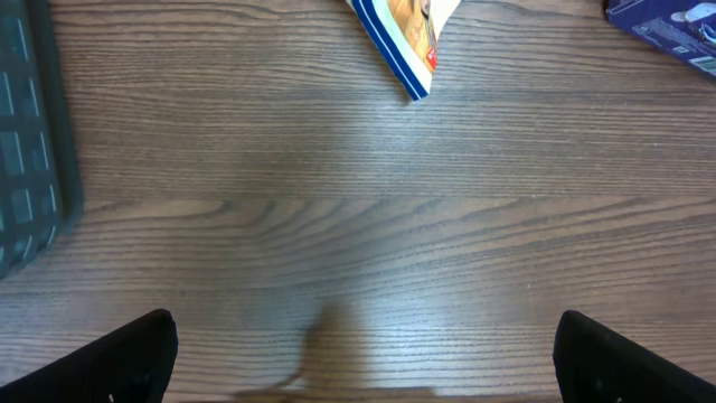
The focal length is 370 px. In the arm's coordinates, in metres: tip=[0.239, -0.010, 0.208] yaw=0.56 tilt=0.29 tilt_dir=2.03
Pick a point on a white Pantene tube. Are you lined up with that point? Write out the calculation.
White Pantene tube: pixel (404, 22)
Spot straight below the gripper: (349, 199)
Error right in the picture ≈ 0.033 m
Error up in the picture ≈ 0.124 m
Picture right, in the arm's axes = (cos(yaw), sin(yaw)) = (cos(0.56), sin(0.56)) = (0.847, 0.531)
Picture up, in the arm's axes = (-sin(yaw), cos(yaw)) = (-0.531, 0.847)
Move = error right * picture right + error up * picture up = 0.033 * (0.847, 0.531) + 0.124 * (-0.531, 0.847) = (-0.038, 0.123) m
New position = tip + move = (0.239, -0.010) + (-0.038, 0.123) = (0.201, 0.113) m
Distance to move = sqrt((-0.038)^2 + 0.123^2) = 0.129 m
Lined up (within 0.02 m)? 0.129 >= 0.02, so no
